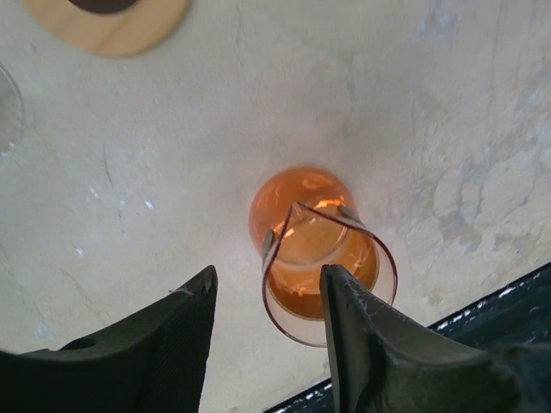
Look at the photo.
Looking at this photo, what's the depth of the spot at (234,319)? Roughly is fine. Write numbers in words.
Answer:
three hundred thirty-eight millimetres
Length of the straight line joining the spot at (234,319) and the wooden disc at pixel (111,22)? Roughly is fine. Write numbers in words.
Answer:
two hundred fifty-four millimetres
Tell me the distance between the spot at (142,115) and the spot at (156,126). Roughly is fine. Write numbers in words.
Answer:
twelve millimetres
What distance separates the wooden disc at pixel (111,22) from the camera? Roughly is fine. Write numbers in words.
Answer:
two hundred sixty-three millimetres
